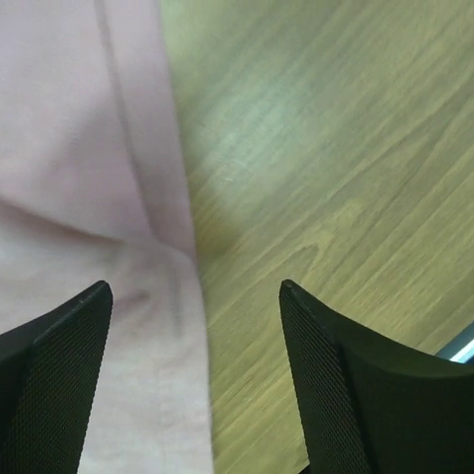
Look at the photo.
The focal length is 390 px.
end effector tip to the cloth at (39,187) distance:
73 mm
